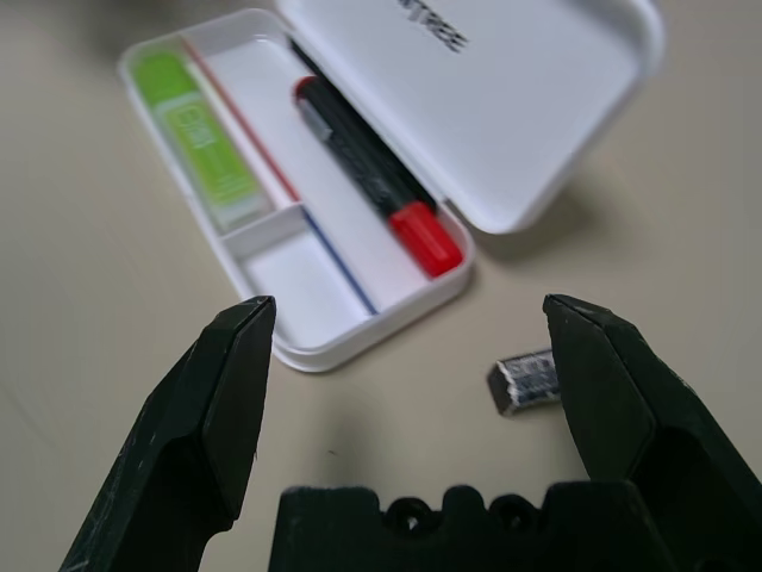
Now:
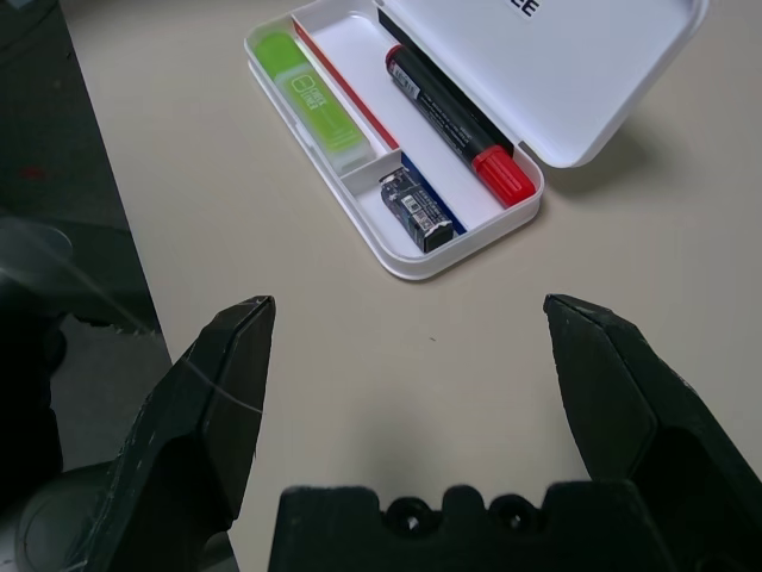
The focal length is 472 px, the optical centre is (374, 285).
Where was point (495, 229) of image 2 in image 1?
[416, 306]
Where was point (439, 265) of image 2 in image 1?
[346, 352]
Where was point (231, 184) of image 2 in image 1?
[86, 238]
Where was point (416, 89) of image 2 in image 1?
[326, 130]
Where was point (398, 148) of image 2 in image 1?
[301, 200]
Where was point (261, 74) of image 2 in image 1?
[139, 103]
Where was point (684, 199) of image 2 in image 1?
[628, 270]
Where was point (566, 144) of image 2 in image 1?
[499, 204]
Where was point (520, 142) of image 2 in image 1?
[446, 199]
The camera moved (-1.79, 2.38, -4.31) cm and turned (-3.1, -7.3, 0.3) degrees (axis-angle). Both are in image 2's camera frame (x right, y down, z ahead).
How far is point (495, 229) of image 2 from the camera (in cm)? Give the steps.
Match in image 1: (416, 306)
Lens distortion: small
Corrected for the turn = (416, 306) rotated by (3.1, 7.3, -0.3) degrees = (478, 280)
Shift in y = 280 - 229 = 51 px
Pixels from centre = 280 - 285 = -5 px
Depth = (focal length · move down - pixels from centre · move ahead) / shift = (472 · 2.38 - (-5) · (-4.31)) / 51 = (1123.36 - 21.55) / 51 = 1101.81 / 51 = 21.6 cm
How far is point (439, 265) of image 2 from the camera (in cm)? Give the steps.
Match in image 1: (346, 352)
Lens distortion: small
Corrected for the turn = (346, 352) rotated by (3.1, 7.3, -0.3) degrees = (407, 326)
Shift in y = 326 - 265 = 61 px
Pixels from centre = 326 - 285 = 41 px
Depth = (focal length · move down - pixels from centre · move ahead) / shift = (472 · 2.38 - 41 · (-4.31)) / 61 = (1123.36 - (-176.71)) / 61 = 1300.07 / 61 = 21.3 cm
